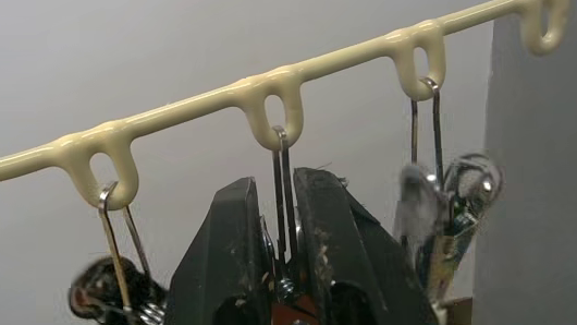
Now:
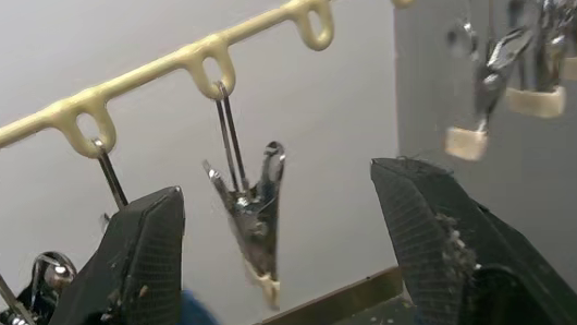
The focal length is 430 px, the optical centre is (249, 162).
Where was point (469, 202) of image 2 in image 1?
on the gripper
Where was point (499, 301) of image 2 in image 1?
on the gripper
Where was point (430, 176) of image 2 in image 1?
on the gripper
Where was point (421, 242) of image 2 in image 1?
on the gripper
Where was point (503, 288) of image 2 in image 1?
on the gripper
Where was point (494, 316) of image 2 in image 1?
on the gripper
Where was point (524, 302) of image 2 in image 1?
on the gripper
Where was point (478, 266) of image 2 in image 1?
on the gripper
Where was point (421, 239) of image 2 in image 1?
on the gripper
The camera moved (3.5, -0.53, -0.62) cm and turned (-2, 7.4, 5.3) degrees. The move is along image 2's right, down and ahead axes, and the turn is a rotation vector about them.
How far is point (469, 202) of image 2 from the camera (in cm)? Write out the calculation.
Match in image 1: it moves with the camera, so can't triangulate
Depth ≈ 7.5 cm
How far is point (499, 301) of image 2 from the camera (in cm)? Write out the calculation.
Match in image 1: it moves with the camera, so can't triangulate
Depth ≈ 6.4 cm
